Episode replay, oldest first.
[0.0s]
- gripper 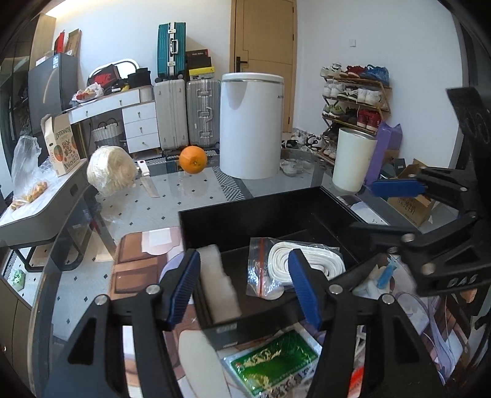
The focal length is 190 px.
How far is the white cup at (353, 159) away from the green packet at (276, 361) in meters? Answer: 0.349 meters
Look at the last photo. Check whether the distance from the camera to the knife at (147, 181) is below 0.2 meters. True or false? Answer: False
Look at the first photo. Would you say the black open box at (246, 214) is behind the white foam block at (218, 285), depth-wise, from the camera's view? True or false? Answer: True
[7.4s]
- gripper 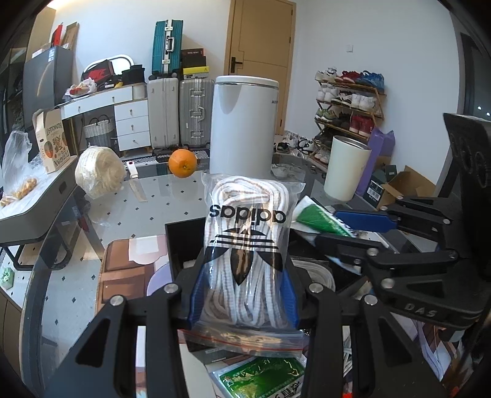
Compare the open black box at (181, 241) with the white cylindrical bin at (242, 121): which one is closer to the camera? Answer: The open black box
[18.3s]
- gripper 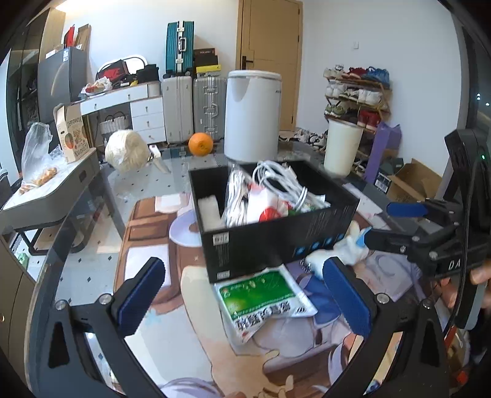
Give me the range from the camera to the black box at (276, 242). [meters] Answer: 0.173 meters
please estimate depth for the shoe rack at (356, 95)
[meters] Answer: 1.216 meters
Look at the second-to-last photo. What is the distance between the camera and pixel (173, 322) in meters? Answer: 0.060 meters
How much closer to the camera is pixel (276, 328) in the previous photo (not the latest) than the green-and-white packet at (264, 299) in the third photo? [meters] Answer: 0.070 meters
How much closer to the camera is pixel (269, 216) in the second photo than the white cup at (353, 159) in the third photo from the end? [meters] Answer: 0.208 meters
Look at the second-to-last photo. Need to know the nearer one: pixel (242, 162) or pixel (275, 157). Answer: Pixel (242, 162)
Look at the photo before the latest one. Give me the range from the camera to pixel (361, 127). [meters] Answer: 1.232 meters
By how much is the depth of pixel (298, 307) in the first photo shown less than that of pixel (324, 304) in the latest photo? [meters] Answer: 0.041 meters
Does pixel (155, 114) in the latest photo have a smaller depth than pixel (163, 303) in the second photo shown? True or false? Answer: False
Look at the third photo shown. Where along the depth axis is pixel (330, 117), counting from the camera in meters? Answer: 1.611 meters
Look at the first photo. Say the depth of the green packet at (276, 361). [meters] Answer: 0.114 meters
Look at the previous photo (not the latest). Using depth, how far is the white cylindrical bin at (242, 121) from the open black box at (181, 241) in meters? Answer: 0.253 meters
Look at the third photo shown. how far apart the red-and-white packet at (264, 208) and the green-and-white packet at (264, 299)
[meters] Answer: 0.086 meters
